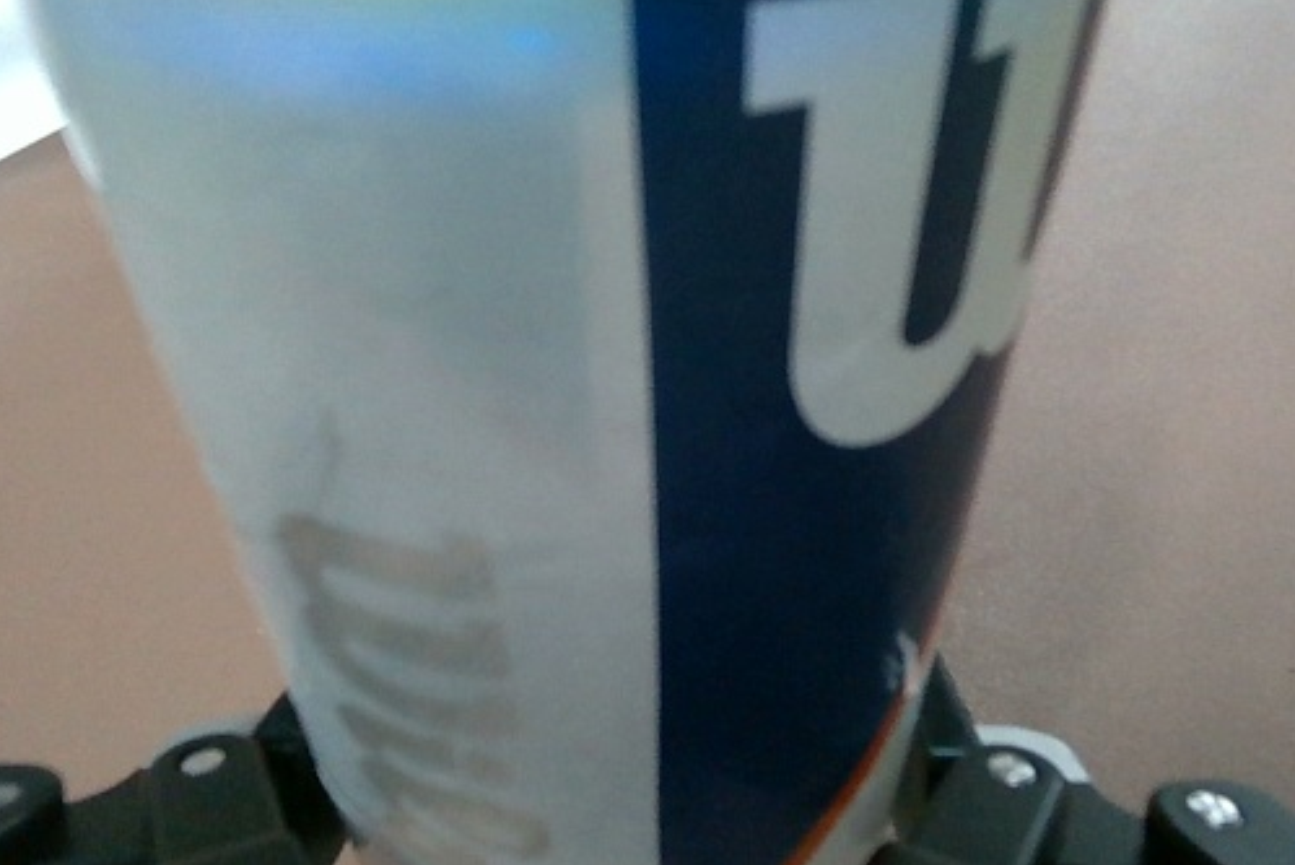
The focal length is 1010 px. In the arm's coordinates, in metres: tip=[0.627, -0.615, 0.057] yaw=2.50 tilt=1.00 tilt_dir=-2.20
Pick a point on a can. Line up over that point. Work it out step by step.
Can: at (644, 279)
Going straight down, the gripper lands at: (657, 846)
Error right in the image ≈ 0.011 m
Error up in the image ≈ -0.043 m (measured in the arm's xy plane; from this camera angle, the point appears above the landing spot)
Image right, in the arm's axes = (cos(yaw), sin(yaw)) = (cos(2.50), sin(2.50)) = (-0.801, 0.598)
Image up, in the arm's axes = (-sin(yaw), cos(yaw)) = (-0.598, -0.801)
Move = error right · image right + error up · image up = 0.011 · (-0.801, 0.598) + (-0.043) · (-0.598, -0.801) = (0.017, 0.041) m
New position = tip + move = (0.627, -0.615) + (0.017, 0.041) = (0.644, -0.574) m
Length of the move = √(0.017² + 0.041²) = 0.044 m
Lined up before moving (within 0.02 m)? 0.044 ≥ 0.02, so no
